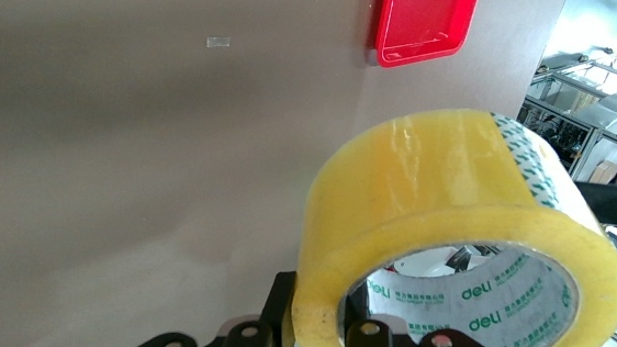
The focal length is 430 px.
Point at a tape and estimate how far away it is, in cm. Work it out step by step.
Position in the image: (428, 180)
Endpoints: (302, 241), (613, 248)
Size in pixels = √((613 - 302)² + (248 - 241)²) = 311 px
True size ≈ 9.2 cm
Distance from the camera = focal length · true size / size in pixels = 430 · 9.2 / 311 = 12.7 cm
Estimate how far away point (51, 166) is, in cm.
48.1
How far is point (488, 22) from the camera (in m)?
0.994
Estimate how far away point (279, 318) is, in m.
0.128
